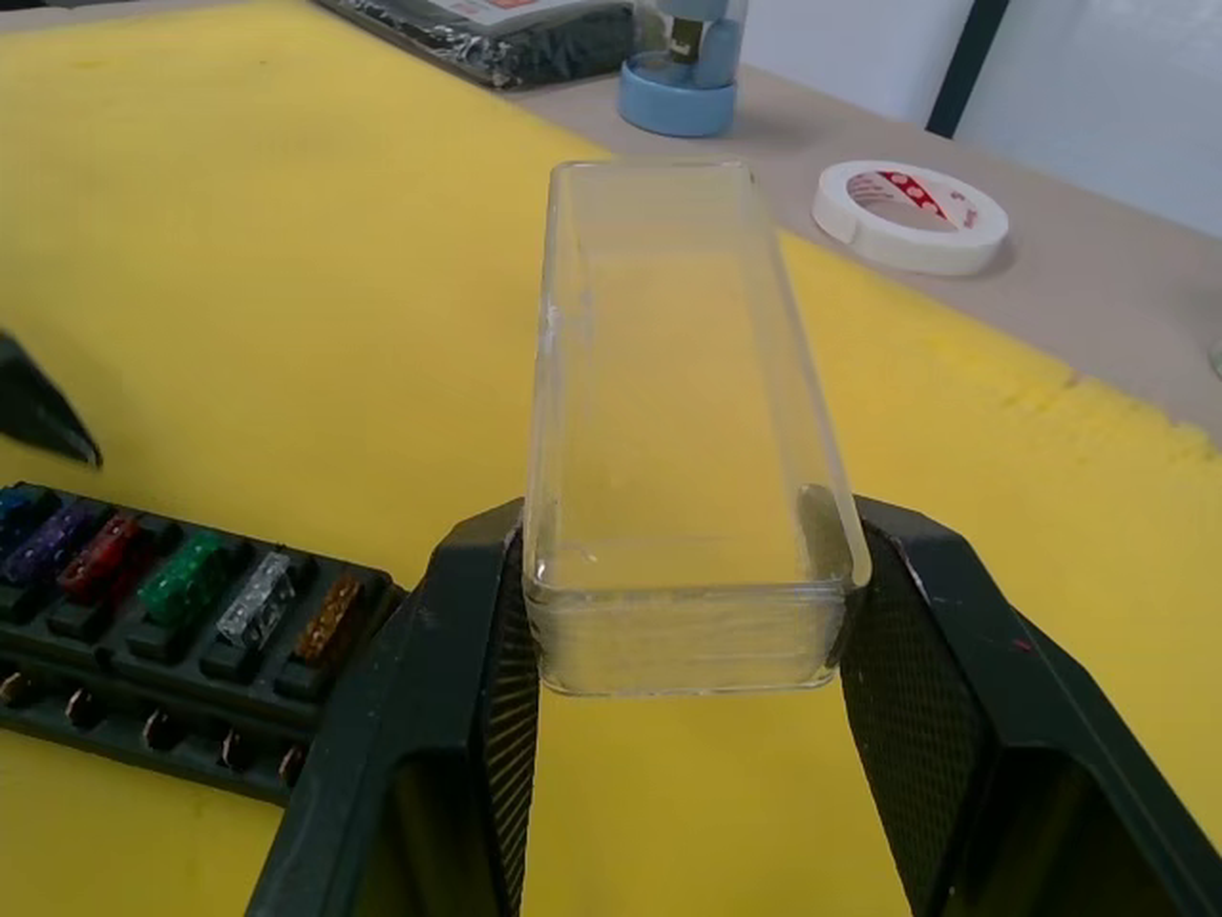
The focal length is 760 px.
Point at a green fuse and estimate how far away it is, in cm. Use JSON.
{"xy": [188, 583], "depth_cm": 15.3}
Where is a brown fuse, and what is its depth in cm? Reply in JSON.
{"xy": [325, 631], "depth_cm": 15.2}
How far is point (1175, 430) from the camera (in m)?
0.277
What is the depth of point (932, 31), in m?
0.865
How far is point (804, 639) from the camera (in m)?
0.078
